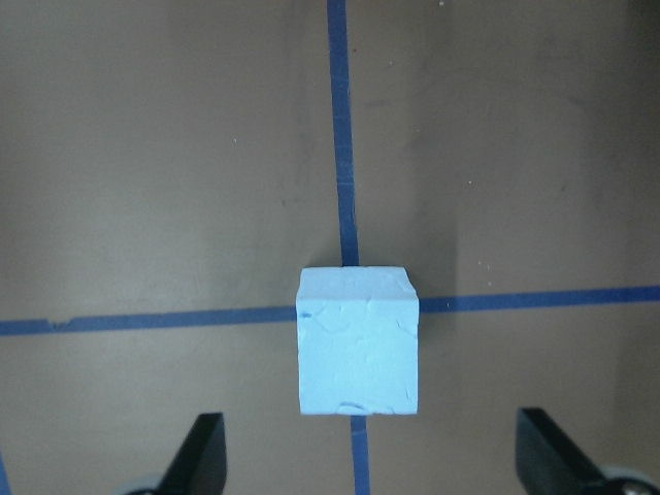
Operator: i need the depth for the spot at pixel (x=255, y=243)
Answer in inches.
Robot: 11.2in, roughly.
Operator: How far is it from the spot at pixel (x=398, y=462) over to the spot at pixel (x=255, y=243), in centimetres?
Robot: Approximately 17.4cm.
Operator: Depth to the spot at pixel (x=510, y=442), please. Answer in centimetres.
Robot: The depth is 31.3cm.
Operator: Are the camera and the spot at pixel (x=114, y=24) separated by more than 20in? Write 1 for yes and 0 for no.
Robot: 0
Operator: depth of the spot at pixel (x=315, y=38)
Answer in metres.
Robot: It's roughly 0.258m from the lens.
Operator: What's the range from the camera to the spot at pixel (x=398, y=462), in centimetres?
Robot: About 31.8cm.
